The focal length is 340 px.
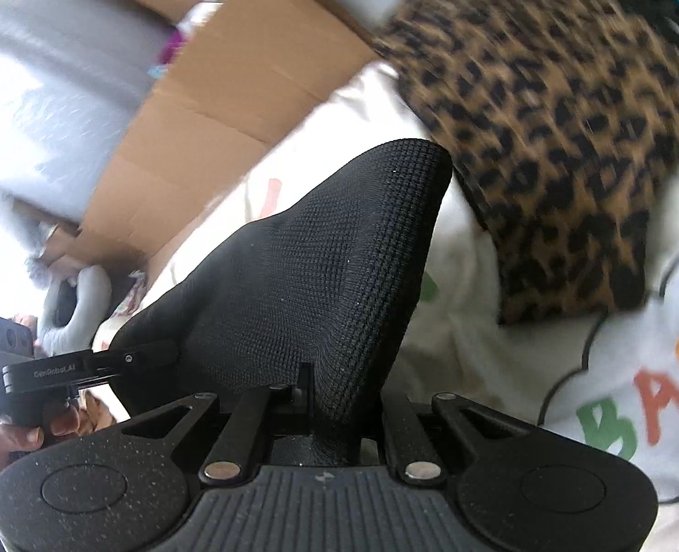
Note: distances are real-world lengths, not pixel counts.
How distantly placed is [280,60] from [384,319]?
1.314 feet

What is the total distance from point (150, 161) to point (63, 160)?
24.7 cm

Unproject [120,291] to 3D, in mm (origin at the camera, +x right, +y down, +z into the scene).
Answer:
(-552, 34, 737)

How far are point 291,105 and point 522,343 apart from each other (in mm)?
420

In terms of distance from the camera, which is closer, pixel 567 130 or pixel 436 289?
pixel 567 130

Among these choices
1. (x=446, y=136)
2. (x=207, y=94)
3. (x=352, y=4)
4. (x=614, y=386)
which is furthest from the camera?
(x=207, y=94)

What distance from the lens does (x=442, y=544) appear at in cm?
3.6

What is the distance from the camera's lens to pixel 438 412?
0.08 meters

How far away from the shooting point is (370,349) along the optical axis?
9.1 cm

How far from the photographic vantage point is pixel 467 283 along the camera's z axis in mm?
211

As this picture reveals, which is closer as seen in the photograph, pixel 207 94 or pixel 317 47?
pixel 317 47

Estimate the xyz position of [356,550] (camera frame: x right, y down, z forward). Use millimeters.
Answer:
(3, 38, 36)

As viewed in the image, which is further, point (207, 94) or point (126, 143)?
point (126, 143)

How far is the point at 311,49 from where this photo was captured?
354 mm

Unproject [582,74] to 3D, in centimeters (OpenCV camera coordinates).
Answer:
(14.3, -12.0, 13.6)

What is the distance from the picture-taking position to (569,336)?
15.7 cm

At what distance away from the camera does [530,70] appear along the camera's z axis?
0.504ft

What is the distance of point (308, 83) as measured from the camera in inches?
15.96

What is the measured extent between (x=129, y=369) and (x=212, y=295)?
98mm

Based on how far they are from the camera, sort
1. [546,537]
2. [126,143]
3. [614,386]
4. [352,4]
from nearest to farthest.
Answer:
1. [546,537]
2. [614,386]
3. [352,4]
4. [126,143]

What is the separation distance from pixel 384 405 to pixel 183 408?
0.179 ft

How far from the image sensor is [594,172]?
14.5cm

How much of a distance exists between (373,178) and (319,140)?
0.30 meters
